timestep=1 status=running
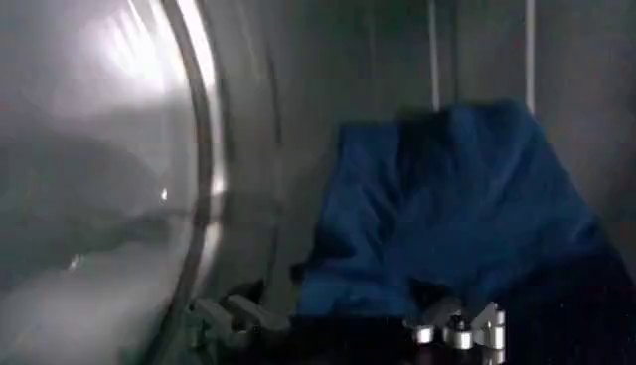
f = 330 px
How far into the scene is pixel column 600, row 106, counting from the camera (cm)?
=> 25.5
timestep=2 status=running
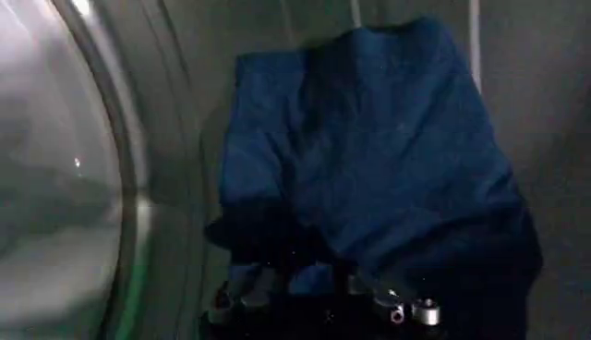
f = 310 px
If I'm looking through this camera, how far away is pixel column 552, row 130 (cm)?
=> 20.9
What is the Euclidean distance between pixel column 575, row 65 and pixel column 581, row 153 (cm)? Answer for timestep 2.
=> 6.0
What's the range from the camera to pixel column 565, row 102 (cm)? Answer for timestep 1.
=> 26.4
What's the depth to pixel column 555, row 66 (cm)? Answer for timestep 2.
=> 20.8
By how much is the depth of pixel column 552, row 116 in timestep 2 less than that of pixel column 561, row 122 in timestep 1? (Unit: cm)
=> 5.7
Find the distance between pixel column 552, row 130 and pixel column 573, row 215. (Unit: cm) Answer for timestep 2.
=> 5.9
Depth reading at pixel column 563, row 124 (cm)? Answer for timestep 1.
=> 26.5
